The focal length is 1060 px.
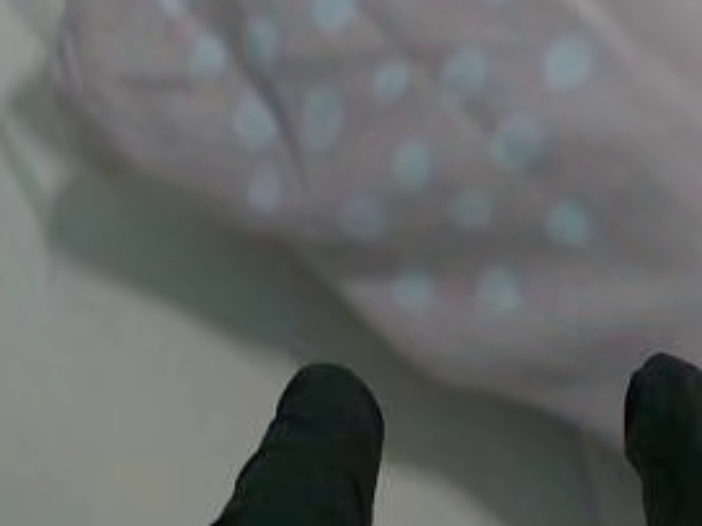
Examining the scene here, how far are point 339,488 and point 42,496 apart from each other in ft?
0.940

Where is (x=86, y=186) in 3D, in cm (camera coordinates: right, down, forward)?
(-9.2, -2.7, 37.6)

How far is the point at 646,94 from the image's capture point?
0.215m

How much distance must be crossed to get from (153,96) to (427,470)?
135 millimetres

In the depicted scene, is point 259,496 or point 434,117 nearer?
point 259,496

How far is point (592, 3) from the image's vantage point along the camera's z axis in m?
0.220

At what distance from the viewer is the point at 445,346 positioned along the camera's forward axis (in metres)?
0.267

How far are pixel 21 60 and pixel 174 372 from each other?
14.0cm

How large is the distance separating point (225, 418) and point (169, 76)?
11.4 centimetres

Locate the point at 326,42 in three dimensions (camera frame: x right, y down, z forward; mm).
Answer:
(-6, -52, 249)

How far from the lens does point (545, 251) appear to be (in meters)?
0.230

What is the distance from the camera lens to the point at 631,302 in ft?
0.726

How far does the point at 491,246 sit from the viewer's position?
0.237 meters

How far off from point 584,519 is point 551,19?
15.4 cm

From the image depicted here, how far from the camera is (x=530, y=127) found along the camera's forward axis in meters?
0.224

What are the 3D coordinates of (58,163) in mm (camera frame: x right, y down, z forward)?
(-104, -35, 382)

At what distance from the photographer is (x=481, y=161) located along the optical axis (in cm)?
23.1

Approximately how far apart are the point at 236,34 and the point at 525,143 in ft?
0.272

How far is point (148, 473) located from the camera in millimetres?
339
